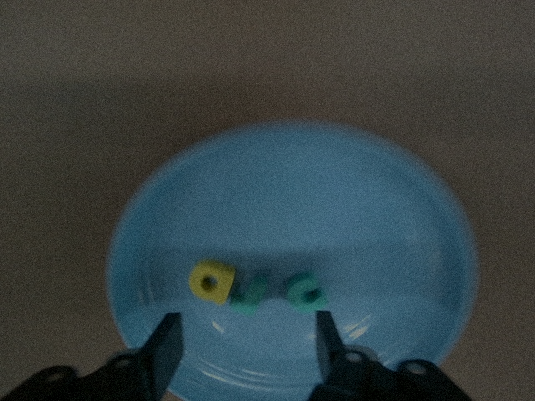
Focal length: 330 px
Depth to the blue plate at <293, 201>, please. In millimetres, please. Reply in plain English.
Maybe 177 mm.

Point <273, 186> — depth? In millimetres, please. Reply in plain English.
Estimated at 174 mm.

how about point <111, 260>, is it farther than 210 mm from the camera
Nope.

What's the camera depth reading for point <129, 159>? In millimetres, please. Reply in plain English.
I'd say 173 mm.

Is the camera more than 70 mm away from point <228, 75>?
Yep.

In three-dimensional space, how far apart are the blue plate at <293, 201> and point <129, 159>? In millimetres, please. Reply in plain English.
About 91 mm apart.

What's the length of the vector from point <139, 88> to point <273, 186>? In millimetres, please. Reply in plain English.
Approximately 83 mm.

